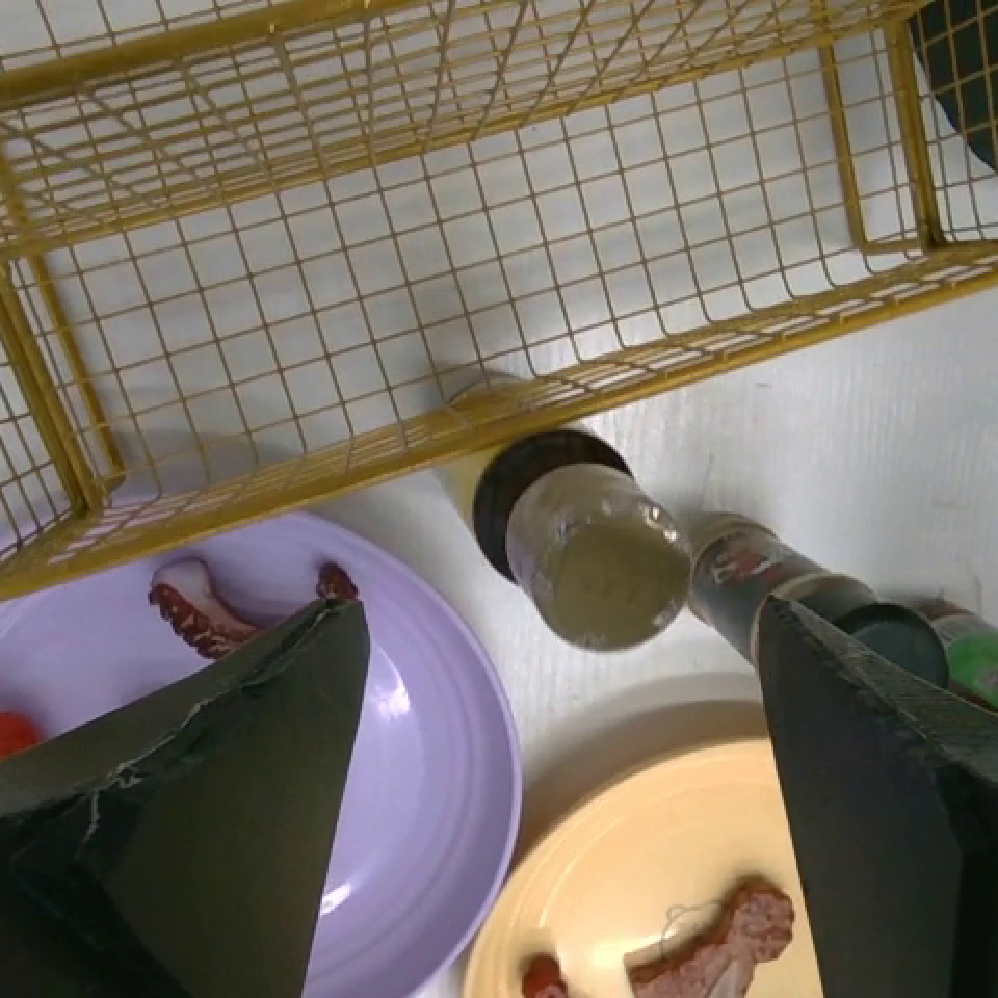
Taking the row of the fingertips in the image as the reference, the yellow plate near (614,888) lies below it.
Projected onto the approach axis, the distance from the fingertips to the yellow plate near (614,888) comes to 2.5 centimeters.
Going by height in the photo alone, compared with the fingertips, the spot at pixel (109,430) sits higher.
